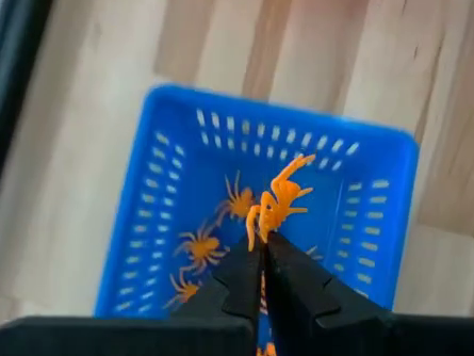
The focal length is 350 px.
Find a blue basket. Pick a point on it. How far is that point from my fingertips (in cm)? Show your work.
Where the fingertips would meet: at (264, 250), depth ≈ 11.0 cm
Blue basket: at (168, 165), depth ≈ 17.3 cm
Forward = object depth - fingertip depth = 17.3 - 11.0 = 6.3 cm
Right of the fingertips ≈ -4.2 cm
Down from the fingertips ≈ -3.1 cm
Straight-line distance = sqrt(forward^2 + right^2 + down^2) = sqrt(6.3^2 + (-4.2)^2 + (-3.1)^2) = 8.2 cm
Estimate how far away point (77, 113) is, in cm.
20.7
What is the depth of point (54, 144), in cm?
20.6
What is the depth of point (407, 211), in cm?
13.8
